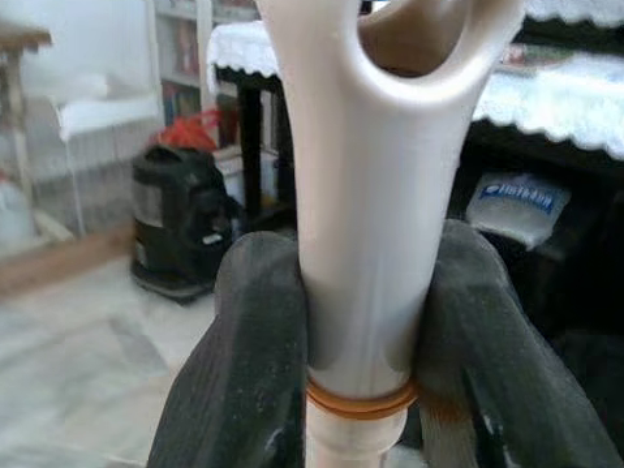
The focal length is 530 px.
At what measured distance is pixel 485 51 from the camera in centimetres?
6.4

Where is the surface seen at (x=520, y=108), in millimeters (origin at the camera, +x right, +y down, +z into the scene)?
(414, -248, 1040)

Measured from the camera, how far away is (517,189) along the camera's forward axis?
1.11m

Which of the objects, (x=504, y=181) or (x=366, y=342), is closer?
(x=366, y=342)

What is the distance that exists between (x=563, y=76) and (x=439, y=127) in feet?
3.57

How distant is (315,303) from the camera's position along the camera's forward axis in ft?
0.27

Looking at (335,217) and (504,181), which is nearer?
(335,217)

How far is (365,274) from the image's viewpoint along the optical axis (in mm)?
75

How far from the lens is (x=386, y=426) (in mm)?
100

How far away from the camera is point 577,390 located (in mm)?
67

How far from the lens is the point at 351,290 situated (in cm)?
7.7

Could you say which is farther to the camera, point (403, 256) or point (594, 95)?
point (594, 95)

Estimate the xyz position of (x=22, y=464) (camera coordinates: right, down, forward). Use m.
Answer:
(-0.574, 0.458, 1.061)

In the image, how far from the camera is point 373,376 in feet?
0.29

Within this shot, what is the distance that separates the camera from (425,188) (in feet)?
0.22

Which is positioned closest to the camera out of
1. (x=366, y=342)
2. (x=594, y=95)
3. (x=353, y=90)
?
(x=353, y=90)

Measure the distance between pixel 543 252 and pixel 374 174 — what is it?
3.469ft

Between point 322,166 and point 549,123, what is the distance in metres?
1.07

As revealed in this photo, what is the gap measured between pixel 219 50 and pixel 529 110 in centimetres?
85.8

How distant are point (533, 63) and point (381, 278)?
44.95 inches

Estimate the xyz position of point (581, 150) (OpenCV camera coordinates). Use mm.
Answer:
(517, -160, 1001)

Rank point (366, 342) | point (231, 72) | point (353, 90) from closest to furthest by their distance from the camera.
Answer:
point (353, 90), point (366, 342), point (231, 72)

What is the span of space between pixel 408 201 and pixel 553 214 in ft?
3.66
